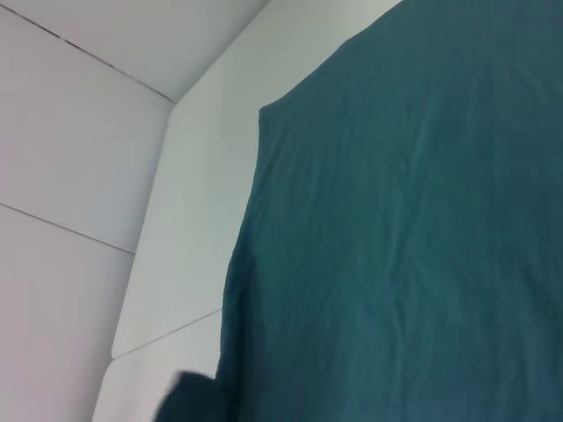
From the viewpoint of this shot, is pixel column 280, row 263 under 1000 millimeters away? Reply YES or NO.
YES
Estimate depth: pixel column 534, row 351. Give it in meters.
About 0.327 meters from the camera.
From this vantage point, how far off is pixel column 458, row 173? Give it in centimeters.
About 43.7 centimeters from the camera.
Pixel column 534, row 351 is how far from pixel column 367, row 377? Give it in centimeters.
My estimate is 14.1 centimeters.
